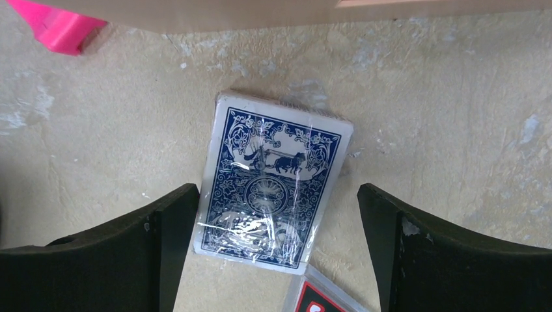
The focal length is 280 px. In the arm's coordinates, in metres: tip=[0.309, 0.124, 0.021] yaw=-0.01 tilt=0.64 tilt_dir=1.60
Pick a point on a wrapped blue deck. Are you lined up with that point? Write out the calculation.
Wrapped blue deck: pixel (273, 188)
Going straight down, the gripper lands at: (278, 189)
Offset right in the image: about -0.002 m
Offset up in the image: about 0.003 m
Image right, in the arm's axes = (cos(yaw), sin(yaw)) = (cos(-0.01), sin(-0.01)) = (1.000, -0.010)
Image up, in the arm's axes = (-sin(yaw), cos(yaw)) = (0.010, 1.000)
Move = offset right * image right + offset up * image up = -0.002 * (1.000, -0.010) + 0.003 * (0.010, 1.000) = (-0.002, 0.003) m
Goal = tip + move = (0.309, 0.124) + (-0.002, 0.003) = (0.307, 0.127) m
Distance to move = sqrt((-0.002)^2 + 0.003^2) = 0.004 m
Lined up (within 0.02 m)? 0.004 < 0.02, so yes
